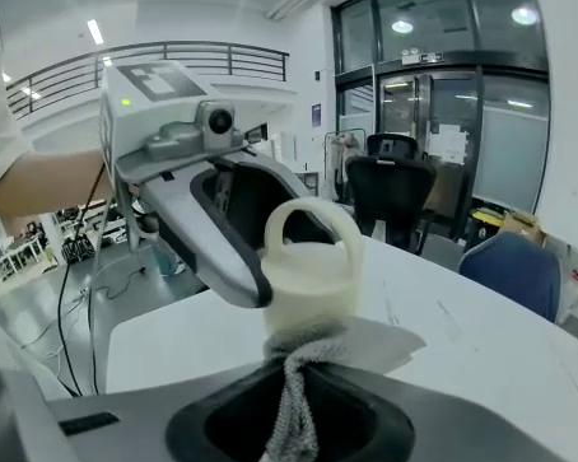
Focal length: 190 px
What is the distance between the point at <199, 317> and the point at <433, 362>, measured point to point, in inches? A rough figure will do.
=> 15 in
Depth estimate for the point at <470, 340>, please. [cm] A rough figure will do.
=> 20 cm
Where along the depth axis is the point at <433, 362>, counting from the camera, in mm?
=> 182 mm
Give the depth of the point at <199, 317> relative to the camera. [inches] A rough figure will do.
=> 12 in
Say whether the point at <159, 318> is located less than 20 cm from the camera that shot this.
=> no
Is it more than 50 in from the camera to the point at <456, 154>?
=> yes
